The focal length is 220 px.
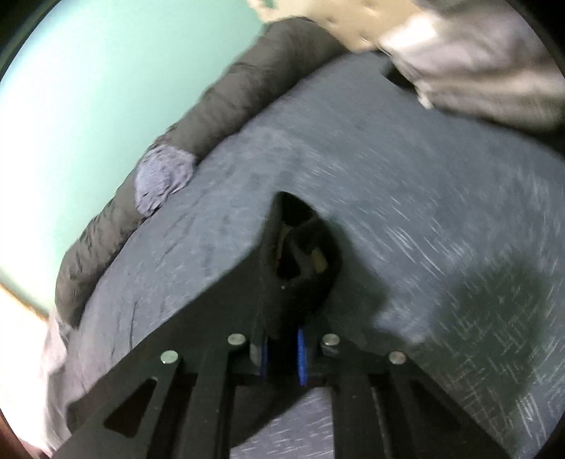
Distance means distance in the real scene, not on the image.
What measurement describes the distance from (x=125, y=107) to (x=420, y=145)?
3.696 ft

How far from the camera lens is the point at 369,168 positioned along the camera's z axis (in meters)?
0.198

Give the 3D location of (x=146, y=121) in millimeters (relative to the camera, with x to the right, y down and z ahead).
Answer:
(-626, -557, 746)

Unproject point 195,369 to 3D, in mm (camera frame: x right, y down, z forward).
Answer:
(-32, 47, 66)

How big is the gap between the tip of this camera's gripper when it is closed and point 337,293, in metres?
0.041

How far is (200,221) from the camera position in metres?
0.369

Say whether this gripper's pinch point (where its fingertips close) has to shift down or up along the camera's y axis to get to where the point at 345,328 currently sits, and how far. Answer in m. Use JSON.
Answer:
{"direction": "down", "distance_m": 0.020}

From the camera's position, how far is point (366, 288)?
0.135 metres

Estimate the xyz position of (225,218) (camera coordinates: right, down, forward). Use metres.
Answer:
(-0.084, -0.034, 0.316)

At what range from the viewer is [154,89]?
0.674 m

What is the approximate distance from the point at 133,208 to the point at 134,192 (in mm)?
63

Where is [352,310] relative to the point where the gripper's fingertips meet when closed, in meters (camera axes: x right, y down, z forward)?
(0.046, 0.009, 0.003)

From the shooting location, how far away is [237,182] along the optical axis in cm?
37.7

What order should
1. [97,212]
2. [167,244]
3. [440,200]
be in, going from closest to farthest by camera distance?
[440,200], [167,244], [97,212]

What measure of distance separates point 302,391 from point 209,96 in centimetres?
78.0

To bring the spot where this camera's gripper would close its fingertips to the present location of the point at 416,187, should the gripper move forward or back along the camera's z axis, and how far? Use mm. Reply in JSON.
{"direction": "forward", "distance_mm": 21}

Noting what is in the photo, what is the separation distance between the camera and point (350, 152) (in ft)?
0.765

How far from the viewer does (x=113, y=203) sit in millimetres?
694

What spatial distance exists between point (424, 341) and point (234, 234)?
0.778 ft

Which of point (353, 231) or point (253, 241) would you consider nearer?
point (353, 231)

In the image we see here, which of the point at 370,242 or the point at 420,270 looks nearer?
the point at 420,270

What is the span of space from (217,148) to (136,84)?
63.4cm

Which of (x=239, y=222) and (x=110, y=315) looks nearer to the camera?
(x=239, y=222)

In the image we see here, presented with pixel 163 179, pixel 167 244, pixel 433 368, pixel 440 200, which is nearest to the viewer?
pixel 433 368

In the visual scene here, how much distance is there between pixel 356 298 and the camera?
0.136 m

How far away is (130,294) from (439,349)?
53.8cm

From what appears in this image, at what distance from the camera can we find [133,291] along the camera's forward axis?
39.6 centimetres
